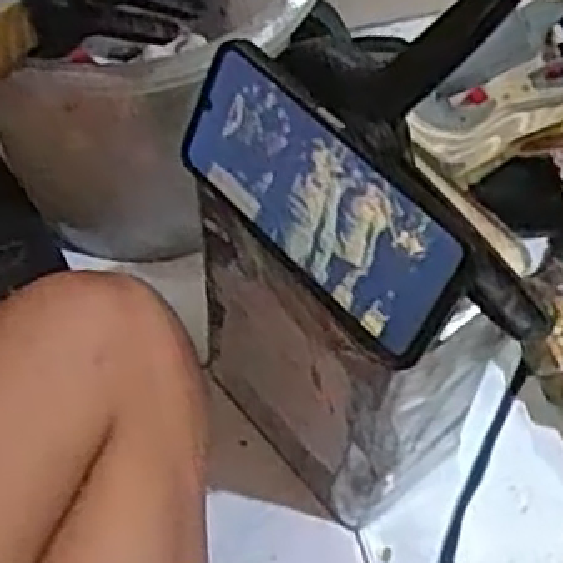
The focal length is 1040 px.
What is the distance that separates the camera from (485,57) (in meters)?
0.74

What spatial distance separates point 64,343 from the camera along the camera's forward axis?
0.52 metres

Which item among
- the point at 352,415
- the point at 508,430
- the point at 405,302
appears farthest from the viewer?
the point at 508,430

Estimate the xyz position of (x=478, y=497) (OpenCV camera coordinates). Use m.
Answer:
(0.131, 0.142, 0.694)

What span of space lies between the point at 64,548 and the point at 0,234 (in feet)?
1.02

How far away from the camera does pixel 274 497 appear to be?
0.69 meters

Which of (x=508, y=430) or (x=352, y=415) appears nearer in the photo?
(x=352, y=415)

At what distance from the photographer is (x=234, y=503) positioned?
684 millimetres

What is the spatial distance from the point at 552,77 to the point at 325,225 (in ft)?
1.06

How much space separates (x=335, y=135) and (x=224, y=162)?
74 millimetres

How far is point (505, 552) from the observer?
26.76 inches

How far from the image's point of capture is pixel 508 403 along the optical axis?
727 millimetres

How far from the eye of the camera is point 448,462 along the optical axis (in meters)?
0.70

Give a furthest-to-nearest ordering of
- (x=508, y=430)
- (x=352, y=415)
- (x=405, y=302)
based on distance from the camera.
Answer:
1. (x=508, y=430)
2. (x=352, y=415)
3. (x=405, y=302)

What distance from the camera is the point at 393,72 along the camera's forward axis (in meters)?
0.46

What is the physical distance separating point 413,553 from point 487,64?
13.69 inches

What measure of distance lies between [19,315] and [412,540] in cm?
30.4

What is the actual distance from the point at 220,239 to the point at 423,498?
0.783 feet

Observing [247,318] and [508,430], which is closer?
[247,318]

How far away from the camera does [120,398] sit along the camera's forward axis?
0.52m

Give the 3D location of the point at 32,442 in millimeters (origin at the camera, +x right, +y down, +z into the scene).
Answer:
(-119, 76, 509)

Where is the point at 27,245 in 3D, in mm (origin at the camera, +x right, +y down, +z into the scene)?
(-182, -26, 751)

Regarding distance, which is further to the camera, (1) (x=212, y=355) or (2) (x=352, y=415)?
(1) (x=212, y=355)
